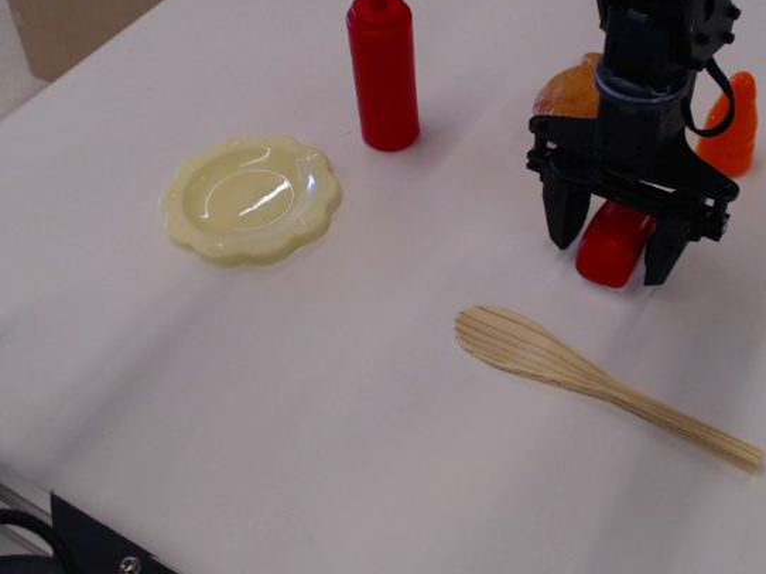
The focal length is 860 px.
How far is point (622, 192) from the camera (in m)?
0.408
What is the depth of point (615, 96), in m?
0.354
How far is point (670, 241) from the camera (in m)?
0.397
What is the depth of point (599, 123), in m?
0.379
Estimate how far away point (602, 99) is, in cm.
37.0
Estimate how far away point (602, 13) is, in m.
0.353
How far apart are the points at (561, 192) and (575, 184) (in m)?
0.010
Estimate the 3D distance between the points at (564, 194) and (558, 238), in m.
0.033
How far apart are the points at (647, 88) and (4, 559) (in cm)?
28.1
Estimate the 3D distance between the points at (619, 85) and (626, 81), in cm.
0.3
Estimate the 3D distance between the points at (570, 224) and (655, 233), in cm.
5.3
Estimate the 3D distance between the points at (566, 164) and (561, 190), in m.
0.012
